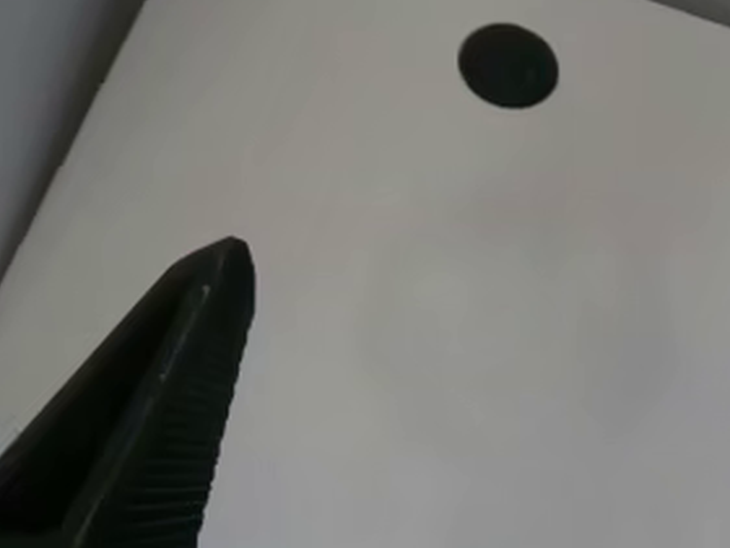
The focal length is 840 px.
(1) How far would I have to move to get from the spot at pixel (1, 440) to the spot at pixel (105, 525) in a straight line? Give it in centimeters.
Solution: 22.9 centimeters.
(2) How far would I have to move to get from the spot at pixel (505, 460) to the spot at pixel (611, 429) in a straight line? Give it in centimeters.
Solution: 4.1 centimeters.
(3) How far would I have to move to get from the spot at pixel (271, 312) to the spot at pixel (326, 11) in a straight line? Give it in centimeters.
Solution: 10.4 centimeters.
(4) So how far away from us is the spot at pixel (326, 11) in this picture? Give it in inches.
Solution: 11.5 inches.
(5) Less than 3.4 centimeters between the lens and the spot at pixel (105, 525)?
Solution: No.
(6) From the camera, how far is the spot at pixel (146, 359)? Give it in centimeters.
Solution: 10.1 centimeters.
